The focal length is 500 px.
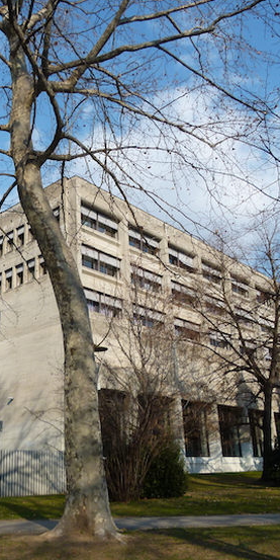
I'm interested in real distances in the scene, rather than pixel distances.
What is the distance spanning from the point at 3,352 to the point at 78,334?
84.1 feet

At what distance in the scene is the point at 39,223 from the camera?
25.2 ft

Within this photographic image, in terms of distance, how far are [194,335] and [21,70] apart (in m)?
20.1

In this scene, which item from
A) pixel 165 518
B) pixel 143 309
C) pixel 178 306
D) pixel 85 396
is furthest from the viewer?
pixel 178 306

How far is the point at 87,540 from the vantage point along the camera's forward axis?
5.98 m

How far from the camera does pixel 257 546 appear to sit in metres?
6.36

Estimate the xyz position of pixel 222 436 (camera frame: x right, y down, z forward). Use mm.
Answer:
(6267, 11853, 37707)

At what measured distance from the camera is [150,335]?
1885cm

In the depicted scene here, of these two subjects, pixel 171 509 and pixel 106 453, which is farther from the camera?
pixel 106 453

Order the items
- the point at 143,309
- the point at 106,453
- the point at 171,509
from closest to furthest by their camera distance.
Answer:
the point at 171,509 < the point at 106,453 < the point at 143,309

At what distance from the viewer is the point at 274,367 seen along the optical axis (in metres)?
23.0

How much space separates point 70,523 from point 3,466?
49.2ft

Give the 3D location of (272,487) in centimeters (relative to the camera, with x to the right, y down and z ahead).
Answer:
(549, 860, 2065)

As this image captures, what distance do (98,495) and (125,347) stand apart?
20.1 meters

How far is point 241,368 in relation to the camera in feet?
76.2

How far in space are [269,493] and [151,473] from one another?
5.11m

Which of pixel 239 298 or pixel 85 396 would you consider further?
pixel 239 298

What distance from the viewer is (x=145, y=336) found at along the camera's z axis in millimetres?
19640

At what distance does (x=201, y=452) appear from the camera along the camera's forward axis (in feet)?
113

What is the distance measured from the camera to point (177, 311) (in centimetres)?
2513

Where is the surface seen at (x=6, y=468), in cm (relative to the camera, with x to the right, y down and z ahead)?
(-537, 757, 1997)

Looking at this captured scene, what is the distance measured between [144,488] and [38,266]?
62.8ft

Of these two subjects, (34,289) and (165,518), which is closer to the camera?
(165,518)
